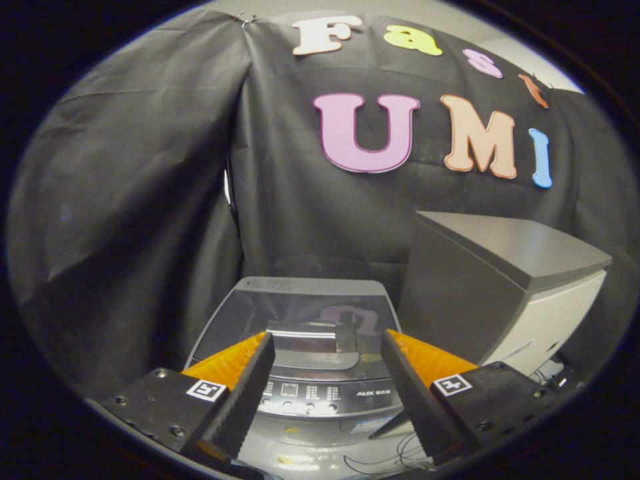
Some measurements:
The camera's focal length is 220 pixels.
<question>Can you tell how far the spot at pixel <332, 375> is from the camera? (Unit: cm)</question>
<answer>Seen from the camera, the spot at pixel <332, 375> lies at a depth of 27.0 cm.</answer>
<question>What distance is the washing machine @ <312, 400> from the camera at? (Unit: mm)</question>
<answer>The distance between the lens and the washing machine @ <312, 400> is 222 mm.</answer>
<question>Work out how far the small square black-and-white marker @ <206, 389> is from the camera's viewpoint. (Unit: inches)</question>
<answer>The z-distance from the camera to the small square black-and-white marker @ <206, 389> is 2.3 in.</answer>
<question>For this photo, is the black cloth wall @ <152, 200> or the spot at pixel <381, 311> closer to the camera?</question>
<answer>Measured from the camera, the closer of the black cloth wall @ <152, 200> and the spot at pixel <381, 311> is the black cloth wall @ <152, 200>.</answer>
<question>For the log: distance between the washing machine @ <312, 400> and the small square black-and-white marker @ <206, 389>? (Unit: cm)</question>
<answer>The real-world distance between the washing machine @ <312, 400> and the small square black-and-white marker @ <206, 389> is approximately 24.8 cm.</answer>
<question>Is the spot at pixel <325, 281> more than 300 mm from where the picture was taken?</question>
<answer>yes</answer>
